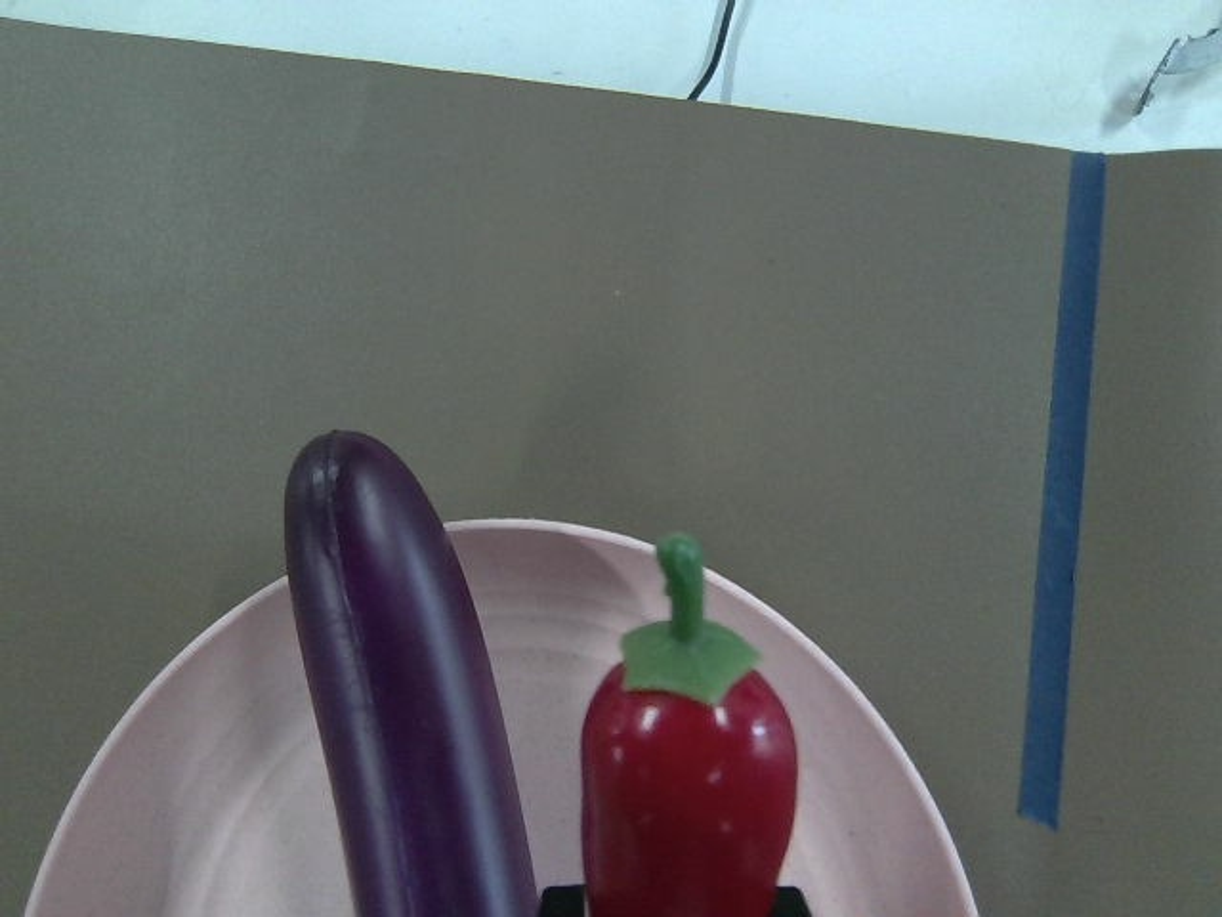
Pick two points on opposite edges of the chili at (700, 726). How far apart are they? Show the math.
Actual span ≈ 3.7 cm
Edges: (583, 726), (793, 726)
Span in the image = 793 - 583 = 210 px
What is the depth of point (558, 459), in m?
0.264
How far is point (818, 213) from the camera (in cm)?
27.6
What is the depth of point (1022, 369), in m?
0.260
